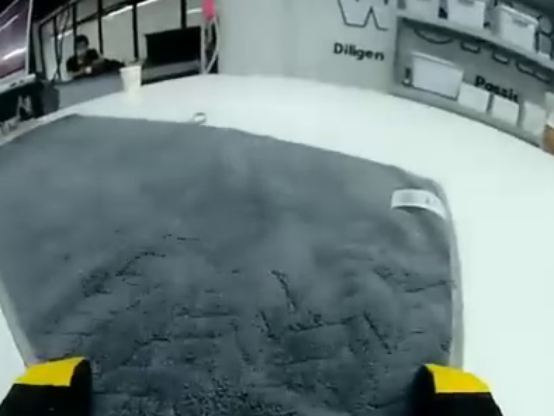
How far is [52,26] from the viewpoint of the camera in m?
4.066

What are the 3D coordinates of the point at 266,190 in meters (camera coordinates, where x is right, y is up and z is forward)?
(-0.008, 0.014, 0.241)

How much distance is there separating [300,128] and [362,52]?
238.9 cm

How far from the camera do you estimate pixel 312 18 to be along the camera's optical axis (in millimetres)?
2324

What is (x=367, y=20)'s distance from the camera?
2162 mm

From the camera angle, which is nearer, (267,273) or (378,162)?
(267,273)

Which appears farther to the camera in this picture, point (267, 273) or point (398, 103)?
point (398, 103)

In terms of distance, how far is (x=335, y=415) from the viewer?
0.093 metres

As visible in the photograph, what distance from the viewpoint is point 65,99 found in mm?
2374

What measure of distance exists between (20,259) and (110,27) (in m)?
5.376

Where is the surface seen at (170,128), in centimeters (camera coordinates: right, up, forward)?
(-14.9, 11.6, 39.7)

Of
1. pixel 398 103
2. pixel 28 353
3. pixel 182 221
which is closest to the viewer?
pixel 28 353

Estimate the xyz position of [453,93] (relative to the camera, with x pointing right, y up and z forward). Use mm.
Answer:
(1342, 875, 1839)

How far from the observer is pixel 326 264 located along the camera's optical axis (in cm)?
16.7

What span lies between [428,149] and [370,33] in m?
2.380

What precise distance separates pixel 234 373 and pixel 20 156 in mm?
453

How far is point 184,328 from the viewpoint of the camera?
0.407 ft

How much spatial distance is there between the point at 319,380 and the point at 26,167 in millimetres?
406

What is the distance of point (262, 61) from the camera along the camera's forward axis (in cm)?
262.2

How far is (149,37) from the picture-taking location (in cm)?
336.3

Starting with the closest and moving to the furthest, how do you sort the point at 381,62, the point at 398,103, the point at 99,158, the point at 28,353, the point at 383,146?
the point at 28,353 < the point at 99,158 < the point at 383,146 < the point at 398,103 < the point at 381,62

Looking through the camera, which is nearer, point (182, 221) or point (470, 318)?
point (470, 318)

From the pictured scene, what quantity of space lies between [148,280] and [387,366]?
0.422 ft
